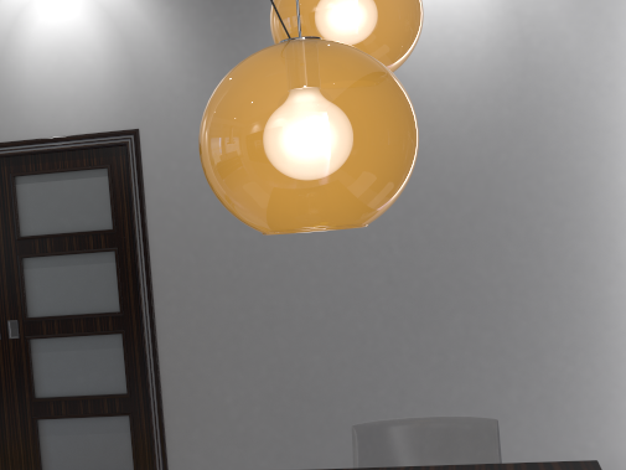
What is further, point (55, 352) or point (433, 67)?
point (55, 352)

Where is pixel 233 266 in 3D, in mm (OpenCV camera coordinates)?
(-420, 164, 5783)

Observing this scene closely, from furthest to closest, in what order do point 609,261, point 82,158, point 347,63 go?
point 82,158, point 609,261, point 347,63

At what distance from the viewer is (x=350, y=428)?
5.72 meters

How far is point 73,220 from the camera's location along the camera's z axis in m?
5.94

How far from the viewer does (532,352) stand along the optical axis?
559 cm

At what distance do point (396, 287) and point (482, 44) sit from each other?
1288mm

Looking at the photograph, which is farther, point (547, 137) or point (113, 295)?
point (113, 295)

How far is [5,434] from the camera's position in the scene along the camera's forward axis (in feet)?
19.7

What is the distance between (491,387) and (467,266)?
628 millimetres

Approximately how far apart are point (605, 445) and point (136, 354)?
8.09 ft

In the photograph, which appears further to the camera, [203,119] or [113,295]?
[113,295]

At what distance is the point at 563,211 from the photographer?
5.54 m

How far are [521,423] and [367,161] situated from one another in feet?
13.8

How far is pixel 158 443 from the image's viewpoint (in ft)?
19.2

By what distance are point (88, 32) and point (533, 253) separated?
8.51ft

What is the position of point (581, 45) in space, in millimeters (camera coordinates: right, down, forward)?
(1309, -924, 5501)

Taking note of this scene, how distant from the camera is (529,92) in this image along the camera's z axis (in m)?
5.54

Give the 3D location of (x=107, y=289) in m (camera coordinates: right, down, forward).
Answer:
(-1.12, 0.30, 5.92)

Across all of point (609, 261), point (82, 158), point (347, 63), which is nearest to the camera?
point (347, 63)

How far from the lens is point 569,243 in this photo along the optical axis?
5541mm

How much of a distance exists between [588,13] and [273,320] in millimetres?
2190

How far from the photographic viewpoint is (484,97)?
5574mm
